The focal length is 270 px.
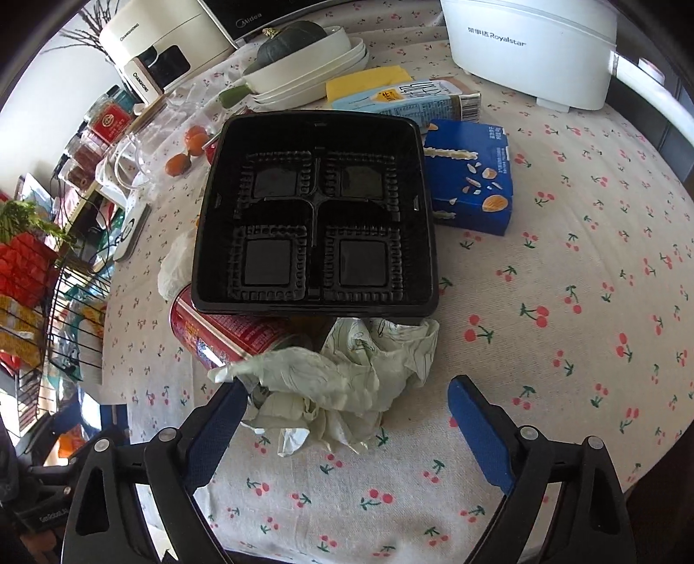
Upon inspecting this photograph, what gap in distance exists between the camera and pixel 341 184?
0.430 ft

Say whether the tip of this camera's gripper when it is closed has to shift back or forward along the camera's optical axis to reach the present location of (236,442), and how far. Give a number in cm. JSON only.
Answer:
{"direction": "forward", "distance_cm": 2.2}

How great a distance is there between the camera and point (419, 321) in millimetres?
116

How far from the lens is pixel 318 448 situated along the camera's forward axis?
0.136 metres

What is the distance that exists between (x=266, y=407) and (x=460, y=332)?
0.100 m

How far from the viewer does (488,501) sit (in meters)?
0.090

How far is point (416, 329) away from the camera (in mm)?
113

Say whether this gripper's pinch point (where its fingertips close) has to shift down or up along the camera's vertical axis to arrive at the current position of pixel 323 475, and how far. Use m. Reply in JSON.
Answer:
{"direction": "down", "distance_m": 0.060}

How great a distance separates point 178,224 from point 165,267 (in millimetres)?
99

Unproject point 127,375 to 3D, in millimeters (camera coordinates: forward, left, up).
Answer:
(212, 244, -77)

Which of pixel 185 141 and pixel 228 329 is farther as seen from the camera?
pixel 185 141

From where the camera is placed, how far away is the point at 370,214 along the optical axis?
13.2cm

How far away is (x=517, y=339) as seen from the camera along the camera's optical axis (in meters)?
0.115

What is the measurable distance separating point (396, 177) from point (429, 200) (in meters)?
0.029

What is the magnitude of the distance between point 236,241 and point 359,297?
2.67 inches

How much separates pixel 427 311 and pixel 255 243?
8.7 centimetres

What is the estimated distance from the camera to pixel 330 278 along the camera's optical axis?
0.418 ft

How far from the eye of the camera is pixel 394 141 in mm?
135

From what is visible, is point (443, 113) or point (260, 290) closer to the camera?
point (260, 290)

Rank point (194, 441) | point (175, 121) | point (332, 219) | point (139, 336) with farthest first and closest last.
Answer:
point (175, 121)
point (139, 336)
point (332, 219)
point (194, 441)

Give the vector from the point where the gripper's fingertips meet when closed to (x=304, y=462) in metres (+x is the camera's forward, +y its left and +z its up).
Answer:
(0.006, 0.027, -0.055)

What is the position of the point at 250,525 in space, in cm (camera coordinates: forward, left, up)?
(12.5, 6.6, -14.8)

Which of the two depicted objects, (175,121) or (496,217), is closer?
(496,217)

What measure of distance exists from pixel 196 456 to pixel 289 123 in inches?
6.30

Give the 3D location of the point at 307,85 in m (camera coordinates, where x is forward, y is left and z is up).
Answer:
(0.228, 0.047, 0.253)

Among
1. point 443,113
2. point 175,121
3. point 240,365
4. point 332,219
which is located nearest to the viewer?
point 240,365

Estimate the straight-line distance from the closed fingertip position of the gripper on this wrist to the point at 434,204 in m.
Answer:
0.103
